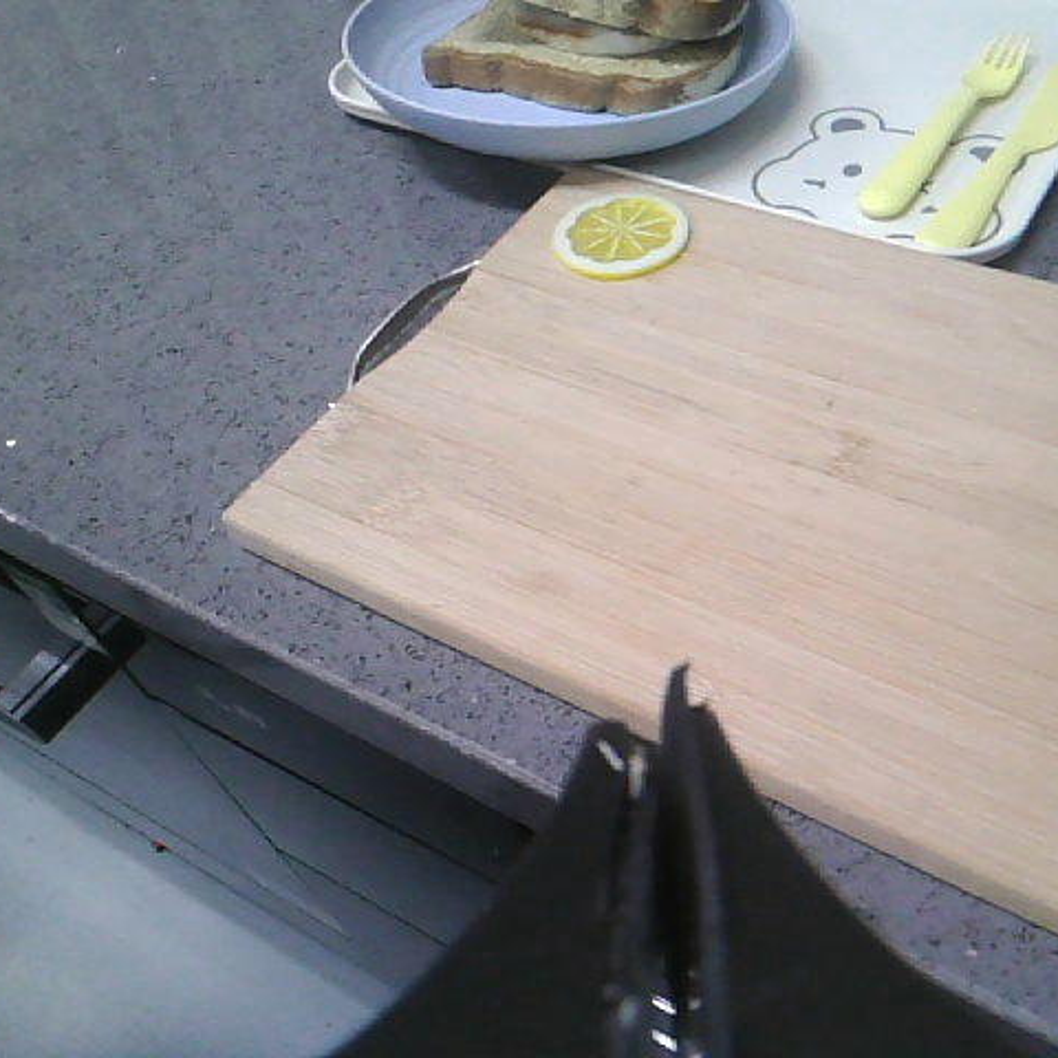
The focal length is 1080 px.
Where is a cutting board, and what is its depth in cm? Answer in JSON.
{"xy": [962, 527], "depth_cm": 35.2}
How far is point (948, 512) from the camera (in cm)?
35.7
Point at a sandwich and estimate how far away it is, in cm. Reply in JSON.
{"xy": [560, 54], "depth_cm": 53.1}
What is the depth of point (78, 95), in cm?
63.0
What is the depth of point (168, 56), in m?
0.654
